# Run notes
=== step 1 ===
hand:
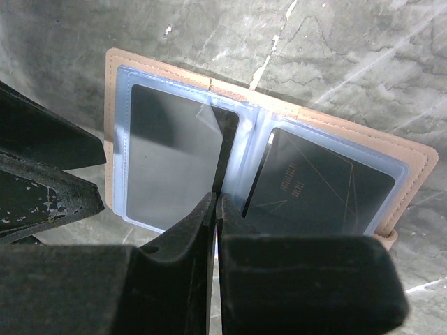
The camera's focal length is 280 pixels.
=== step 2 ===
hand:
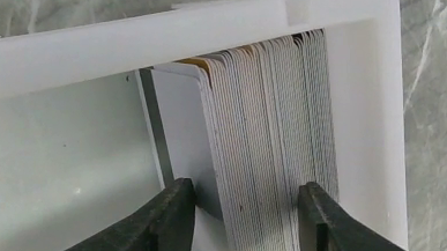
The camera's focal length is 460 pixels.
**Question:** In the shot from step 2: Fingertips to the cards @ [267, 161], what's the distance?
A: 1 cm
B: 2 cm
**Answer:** A

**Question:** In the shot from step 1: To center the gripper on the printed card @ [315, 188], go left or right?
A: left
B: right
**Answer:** B

